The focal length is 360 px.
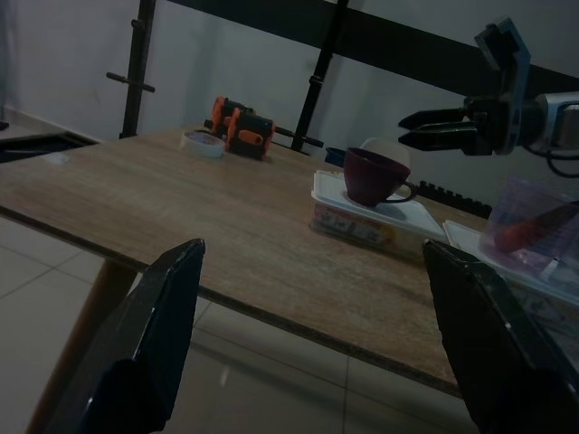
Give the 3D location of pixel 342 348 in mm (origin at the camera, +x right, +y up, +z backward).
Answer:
(40, -111, -311)

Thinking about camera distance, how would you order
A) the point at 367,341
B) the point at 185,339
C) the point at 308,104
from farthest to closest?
the point at 308,104, the point at 367,341, the point at 185,339

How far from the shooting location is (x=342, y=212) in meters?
0.492

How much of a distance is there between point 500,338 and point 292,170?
67.8 centimetres

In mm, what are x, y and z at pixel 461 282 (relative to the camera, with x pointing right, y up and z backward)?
(40, -15, -88)

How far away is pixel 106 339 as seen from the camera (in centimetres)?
6.8

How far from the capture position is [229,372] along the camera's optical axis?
103.6 cm

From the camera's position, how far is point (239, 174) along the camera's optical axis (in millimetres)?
618

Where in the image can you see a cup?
(373,177)

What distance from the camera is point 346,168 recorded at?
1.666ft

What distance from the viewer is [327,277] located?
0.401 meters

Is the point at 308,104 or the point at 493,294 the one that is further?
the point at 308,104

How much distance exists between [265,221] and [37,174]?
0.860 ft

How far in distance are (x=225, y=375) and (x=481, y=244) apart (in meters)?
0.802

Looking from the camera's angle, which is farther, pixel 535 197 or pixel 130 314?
pixel 535 197

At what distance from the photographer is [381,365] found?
30.9 centimetres

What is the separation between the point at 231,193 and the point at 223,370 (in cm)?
70.0

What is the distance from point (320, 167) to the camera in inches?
32.54
